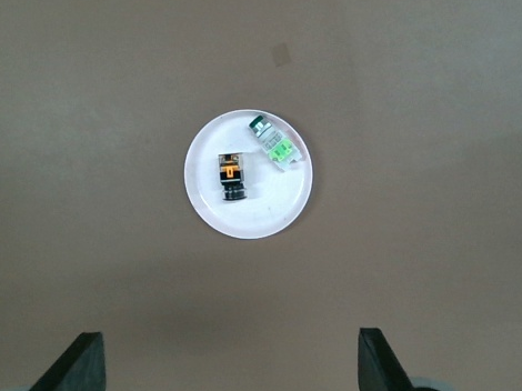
Operator: Measure the width of the white plate from the image. (in centimeters) Number only.
Robot: 18.3
